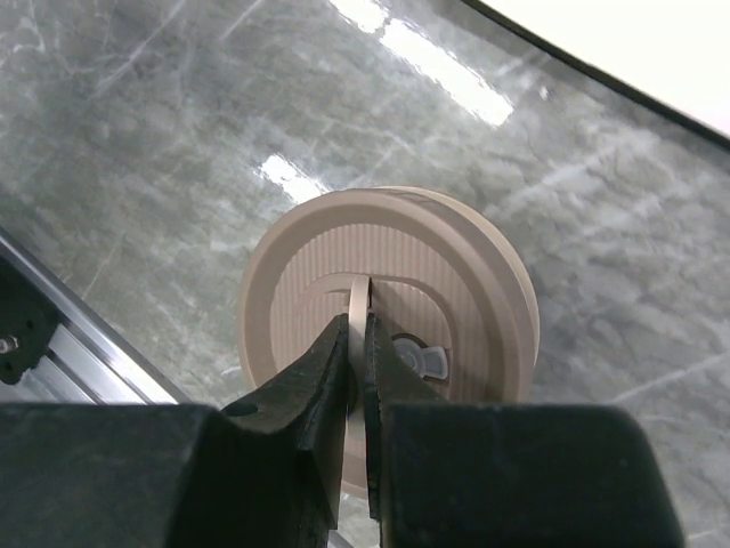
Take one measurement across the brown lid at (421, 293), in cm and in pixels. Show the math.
Real span ~ 11.2 cm
Opposite edges: (243, 279), (535, 302)
Span in pixels = sqrt((535 - 243)**2 + (302 - 279)**2) = 293 px
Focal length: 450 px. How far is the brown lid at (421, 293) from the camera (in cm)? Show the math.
Distance from the camera = focal length * real span / span in pixels = 450 * 11.2 / 293 = 17.2 cm
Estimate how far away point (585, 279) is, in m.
0.204
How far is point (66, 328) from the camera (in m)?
0.294
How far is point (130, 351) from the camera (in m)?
0.285
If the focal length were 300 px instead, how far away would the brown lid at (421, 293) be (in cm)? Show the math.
Distance from the camera = focal length * real span / span in pixels = 300 * 11.2 / 293 = 11.5 cm
